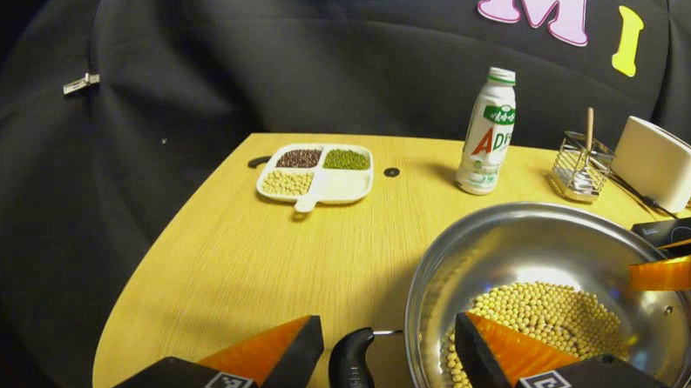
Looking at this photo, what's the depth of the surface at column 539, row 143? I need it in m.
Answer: Maybe 0.634 m.
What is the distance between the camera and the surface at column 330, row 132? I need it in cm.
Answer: 61.6 cm, roughly.
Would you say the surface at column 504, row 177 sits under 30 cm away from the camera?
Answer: No.
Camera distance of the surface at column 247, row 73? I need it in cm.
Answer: Looks like 52.1 cm.
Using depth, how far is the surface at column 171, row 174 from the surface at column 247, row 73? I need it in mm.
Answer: My estimate is 343 mm.
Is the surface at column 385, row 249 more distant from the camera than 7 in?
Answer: Yes.
